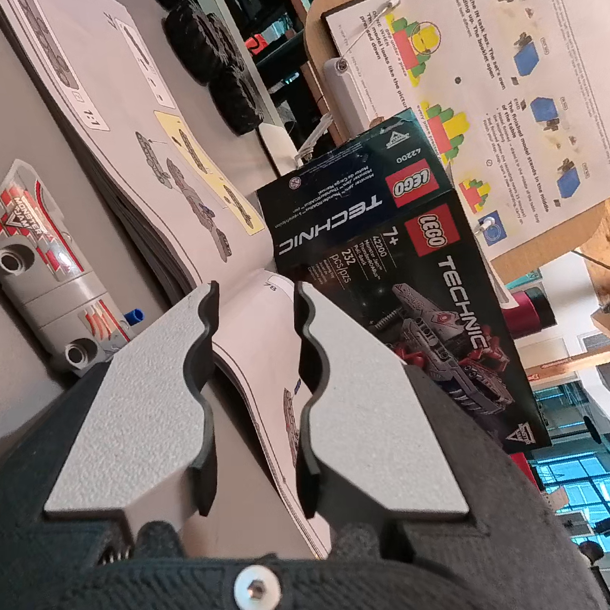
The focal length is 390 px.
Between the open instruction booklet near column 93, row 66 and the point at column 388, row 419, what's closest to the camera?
The point at column 388, row 419

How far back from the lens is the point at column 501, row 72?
42.8 cm

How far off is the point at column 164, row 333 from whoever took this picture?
9.9 cm

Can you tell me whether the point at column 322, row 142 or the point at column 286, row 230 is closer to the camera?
The point at column 286, row 230

